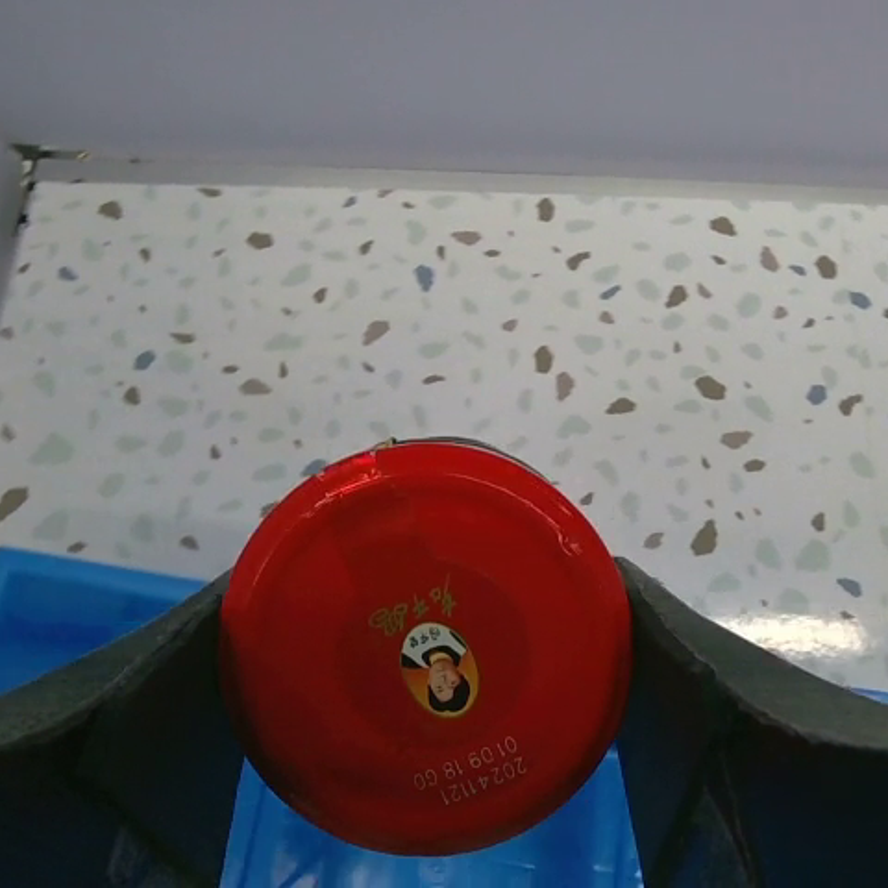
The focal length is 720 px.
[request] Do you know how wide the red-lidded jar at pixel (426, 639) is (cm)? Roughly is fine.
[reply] 7 centimeters.
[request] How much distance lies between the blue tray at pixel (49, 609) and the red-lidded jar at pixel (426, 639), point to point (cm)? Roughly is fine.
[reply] 31 centimeters.
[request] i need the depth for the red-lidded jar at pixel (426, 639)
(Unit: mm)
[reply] 111 millimeters.
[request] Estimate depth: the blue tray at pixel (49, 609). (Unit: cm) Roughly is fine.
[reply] 35 centimeters.
